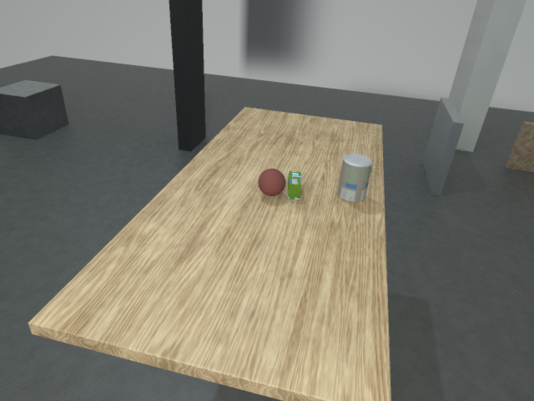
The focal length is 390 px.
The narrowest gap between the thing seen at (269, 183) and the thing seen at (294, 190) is 0.3 inches.
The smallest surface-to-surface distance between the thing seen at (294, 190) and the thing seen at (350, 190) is 4.1 inches.
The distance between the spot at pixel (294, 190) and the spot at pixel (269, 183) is 2.8 inches.
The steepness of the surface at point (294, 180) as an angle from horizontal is 2°.
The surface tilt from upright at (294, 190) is 0°.
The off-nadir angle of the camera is 59°.
